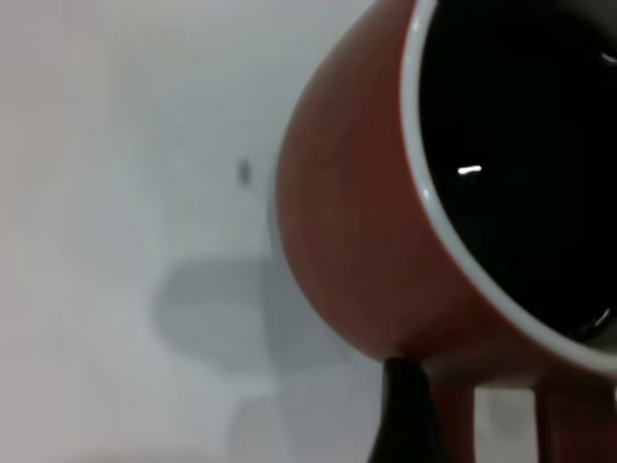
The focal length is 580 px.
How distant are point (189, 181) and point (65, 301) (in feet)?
0.157

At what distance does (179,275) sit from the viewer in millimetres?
170

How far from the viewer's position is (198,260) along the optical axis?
171 mm

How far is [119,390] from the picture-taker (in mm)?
163

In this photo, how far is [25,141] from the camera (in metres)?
0.163

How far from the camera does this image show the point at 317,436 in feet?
0.573

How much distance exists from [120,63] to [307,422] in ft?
0.389

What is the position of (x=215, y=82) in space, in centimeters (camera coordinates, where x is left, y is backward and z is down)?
(2.6, -17.7, -4.6)

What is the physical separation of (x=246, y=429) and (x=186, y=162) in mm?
80

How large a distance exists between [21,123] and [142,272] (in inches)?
2.06

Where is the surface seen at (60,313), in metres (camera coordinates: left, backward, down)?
(0.066, -0.162, 0.021)

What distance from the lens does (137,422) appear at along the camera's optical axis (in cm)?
16.3

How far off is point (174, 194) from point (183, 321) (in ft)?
0.122

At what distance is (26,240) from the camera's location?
0.529 feet

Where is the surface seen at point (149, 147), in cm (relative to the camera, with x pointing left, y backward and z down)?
(4.5, -17.1, -2.6)

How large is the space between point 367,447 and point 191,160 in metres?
0.101

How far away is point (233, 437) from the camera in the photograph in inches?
6.65

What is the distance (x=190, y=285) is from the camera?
170 mm
